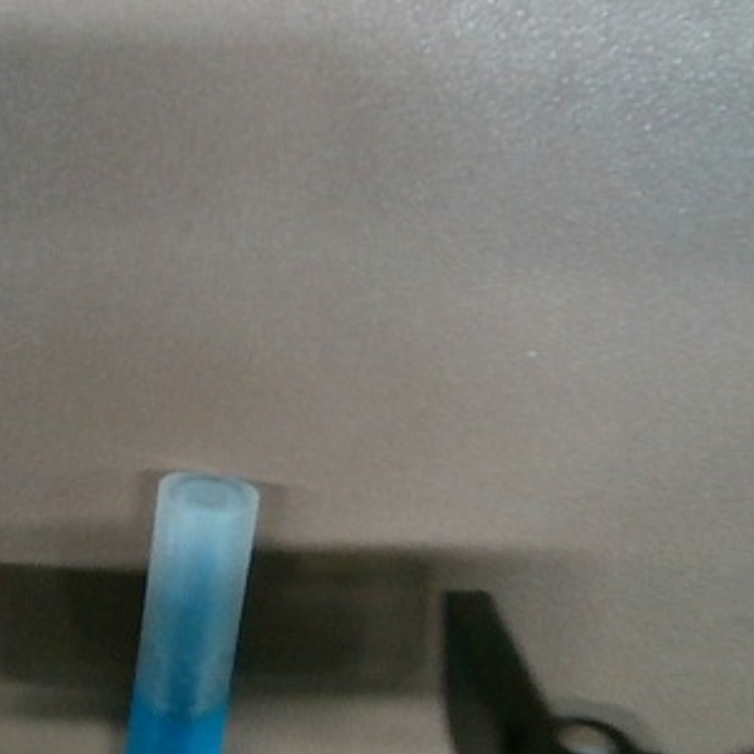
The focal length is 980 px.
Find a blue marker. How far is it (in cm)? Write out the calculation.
Pixel: (204, 511)
Opposite edges: (136, 666), (230, 678)
Apparent size = sqrt((230 - 136)**2 + (678 - 666)**2) = 95 px
True size ~ 1.5 cm
Depth = focal length * true size / apparent size = 980 * 1.5 / 95 = 15.5 cm
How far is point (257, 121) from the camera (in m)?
0.141
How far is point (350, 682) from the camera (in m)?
0.160
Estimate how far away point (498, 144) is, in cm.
14.1
